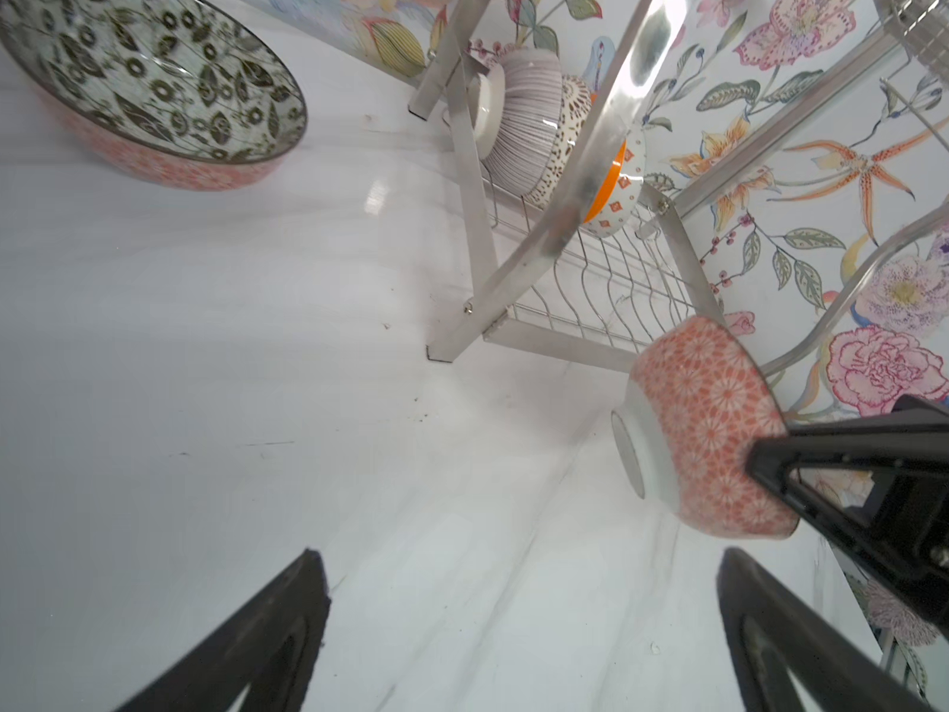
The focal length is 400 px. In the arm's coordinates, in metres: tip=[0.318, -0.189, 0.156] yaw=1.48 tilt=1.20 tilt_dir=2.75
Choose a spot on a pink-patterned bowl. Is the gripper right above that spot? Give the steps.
Pink-patterned bowl: at (690, 421)
Where the gripper would land: (330, 619)
Gap right in the picture ~ 0.098 m
Gap up in the picture ~ 0.066 m
Picture right, in the arm's axes = (cos(yaw), sin(yaw)) = (cos(1.48), sin(1.48)) = (0.091, 0.996)
Picture up, in the arm's axes = (-sin(yaw), cos(yaw)) = (-0.996, 0.091)
Move = gap right * picture right + gap up * picture up = 0.098 * (0.091, 0.996) + 0.066 * (-0.996, 0.091) = (-0.057, 0.104) m
New position = tip + move = (0.318, -0.189) + (-0.057, 0.104) = (0.261, -0.085) m
Distance to move = sqrt((-0.057)**2 + 0.104**2) = 0.119 m
Lined up (within 0.02 m)? 0.119 >= 0.02, so no
